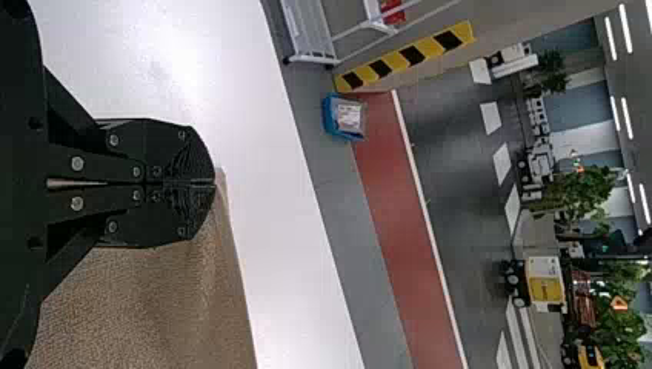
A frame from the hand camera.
The depth of the spot at pixel (x=254, y=329) is 0.3 m.
The photo places the spot at pixel (x=259, y=216) at a depth of 0.3 m.
From the spot at pixel (x=503, y=191) to the spot at pixel (x=254, y=329) it is 6.7 m.
Given the spot at pixel (x=269, y=275) and the spot at pixel (x=577, y=191), the farther one from the lens is the spot at pixel (x=577, y=191).
A straight line from the spot at pixel (x=259, y=216) to the spot at pixel (x=472, y=323) would be 3.7 m long.
The camera is separated from the spot at pixel (x=357, y=283) by 1.9 m.
The distance separating the spot at pixel (x=269, y=275) and the spot at pixel (x=577, y=191) is roughly 9.2 m.
From the lens, the spot at pixel (x=503, y=191) is about 6.1 m away.
